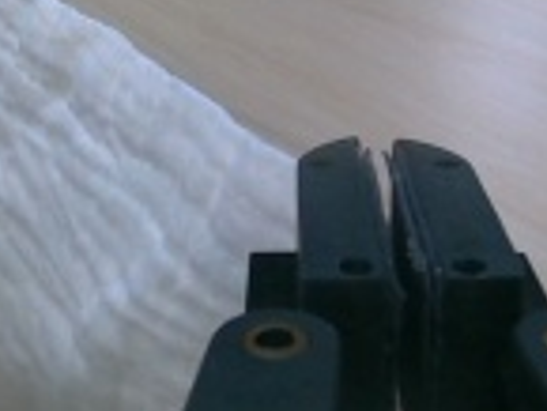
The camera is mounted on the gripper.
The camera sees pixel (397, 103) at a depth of 44 cm.
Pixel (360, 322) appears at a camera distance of 8 cm.
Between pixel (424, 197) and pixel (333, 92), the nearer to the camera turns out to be pixel (424, 197).
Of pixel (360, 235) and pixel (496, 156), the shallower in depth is pixel (360, 235).
